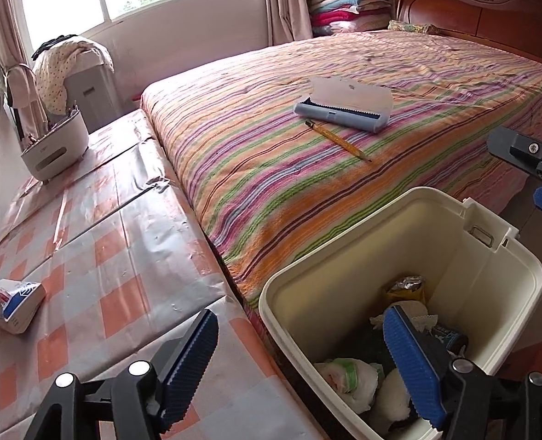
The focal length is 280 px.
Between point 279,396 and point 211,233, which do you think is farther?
point 211,233

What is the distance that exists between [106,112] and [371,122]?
2.008 meters

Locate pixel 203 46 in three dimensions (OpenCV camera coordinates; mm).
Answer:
(-669, -1616, 2233)

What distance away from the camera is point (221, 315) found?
0.213m

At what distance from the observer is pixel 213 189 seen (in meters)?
0.378

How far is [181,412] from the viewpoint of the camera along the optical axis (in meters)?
0.072

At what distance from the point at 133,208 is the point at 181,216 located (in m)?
0.097

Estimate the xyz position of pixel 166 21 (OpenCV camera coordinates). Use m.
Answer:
(-0.982, -1.771, 1.948)

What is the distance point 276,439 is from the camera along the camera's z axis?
0.135 metres

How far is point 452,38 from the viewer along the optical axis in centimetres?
132.1

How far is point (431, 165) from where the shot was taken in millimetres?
352

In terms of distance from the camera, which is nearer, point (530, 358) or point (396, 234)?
point (396, 234)

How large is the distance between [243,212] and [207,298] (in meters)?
0.121

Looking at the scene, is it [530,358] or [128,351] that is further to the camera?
[530,358]

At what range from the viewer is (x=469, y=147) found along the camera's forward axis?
15.50 inches

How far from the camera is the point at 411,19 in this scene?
63.82 inches

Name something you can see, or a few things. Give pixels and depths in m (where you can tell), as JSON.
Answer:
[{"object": "checked cover", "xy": [117, 255], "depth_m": 0.301}, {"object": "small carton", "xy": [15, 303]}, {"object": "pencil", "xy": [337, 140], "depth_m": 0.367}, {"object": "trash bin", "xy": [513, 255], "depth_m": 0.190}, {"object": "striped bed", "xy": [461, 77], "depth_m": 0.580}]

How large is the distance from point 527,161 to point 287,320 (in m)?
0.215
